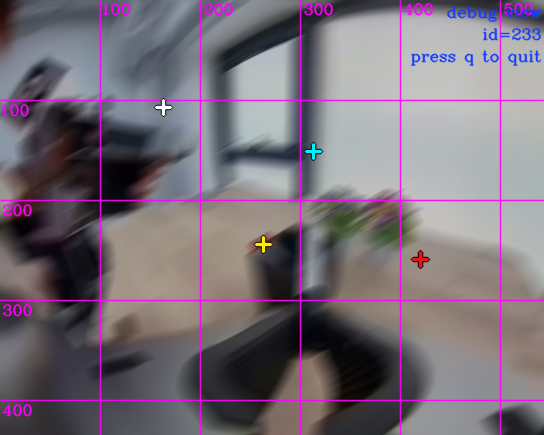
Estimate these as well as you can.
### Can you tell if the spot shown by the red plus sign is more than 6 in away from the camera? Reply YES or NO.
YES.

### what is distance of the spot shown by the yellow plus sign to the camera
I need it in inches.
About 8.5 in.

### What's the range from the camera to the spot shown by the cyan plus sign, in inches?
About 38.8 in.

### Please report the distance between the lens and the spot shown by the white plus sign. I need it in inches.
About 68.4 in.

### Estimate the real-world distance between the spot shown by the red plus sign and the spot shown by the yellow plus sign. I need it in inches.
About 15.0 in.

